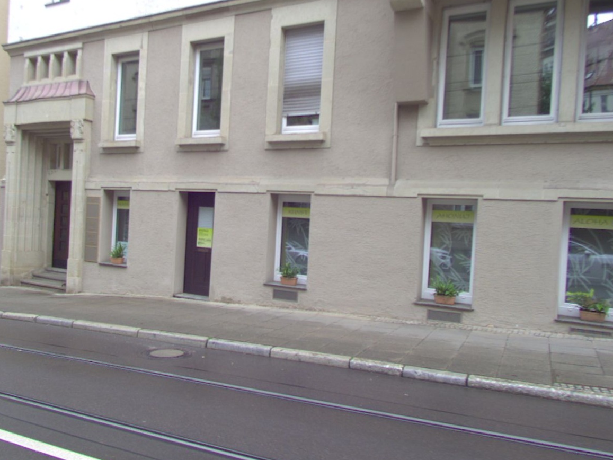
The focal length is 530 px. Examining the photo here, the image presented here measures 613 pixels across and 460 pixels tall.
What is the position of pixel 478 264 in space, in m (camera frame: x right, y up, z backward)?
(2.74, -0.55, -9.06)

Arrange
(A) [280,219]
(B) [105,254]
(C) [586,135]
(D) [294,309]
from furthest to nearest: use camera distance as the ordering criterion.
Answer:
(B) [105,254] → (A) [280,219] → (D) [294,309] → (C) [586,135]

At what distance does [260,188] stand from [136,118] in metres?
5.42

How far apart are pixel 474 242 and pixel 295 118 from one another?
3.93 meters

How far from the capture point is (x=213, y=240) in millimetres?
11165

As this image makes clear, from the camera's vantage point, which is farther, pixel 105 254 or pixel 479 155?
pixel 105 254

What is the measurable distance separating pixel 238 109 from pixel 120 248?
4231 millimetres

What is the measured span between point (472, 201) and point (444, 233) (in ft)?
2.44

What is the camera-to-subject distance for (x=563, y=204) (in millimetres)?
8239

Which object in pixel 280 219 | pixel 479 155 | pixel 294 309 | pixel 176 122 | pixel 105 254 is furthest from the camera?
pixel 105 254

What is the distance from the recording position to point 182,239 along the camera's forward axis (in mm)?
11273

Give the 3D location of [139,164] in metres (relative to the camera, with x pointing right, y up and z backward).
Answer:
(-3.81, 1.46, -11.63)

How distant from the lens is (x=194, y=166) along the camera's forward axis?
36.1 feet

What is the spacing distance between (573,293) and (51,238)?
40.6 ft

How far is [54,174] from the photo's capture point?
44.7 ft

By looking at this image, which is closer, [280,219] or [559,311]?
[559,311]

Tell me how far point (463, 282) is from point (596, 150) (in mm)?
2740

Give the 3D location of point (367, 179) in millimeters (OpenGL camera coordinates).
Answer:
(1048, 860, -9458)

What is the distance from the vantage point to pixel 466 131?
869 centimetres

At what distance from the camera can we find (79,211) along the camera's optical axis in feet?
40.1

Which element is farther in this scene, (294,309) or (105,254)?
(105,254)

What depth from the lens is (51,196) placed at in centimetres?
1393

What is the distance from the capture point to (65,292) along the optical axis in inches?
484
